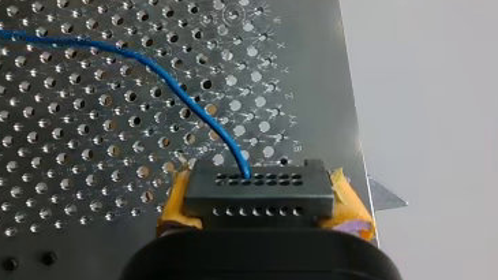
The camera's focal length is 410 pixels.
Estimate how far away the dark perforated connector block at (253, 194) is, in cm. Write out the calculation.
Real size: about 3.9 cm
Endpoints: (186, 195), (332, 193)
Size in the image = sqrt((332 - 186)^2 + (195 - 193)^2) = 146 px
Depth = focal length * real size / size in the image = 410 * 3.9 / 146 = 11.0 cm
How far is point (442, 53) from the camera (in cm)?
32.6
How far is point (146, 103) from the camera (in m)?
0.32
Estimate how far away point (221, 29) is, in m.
0.32
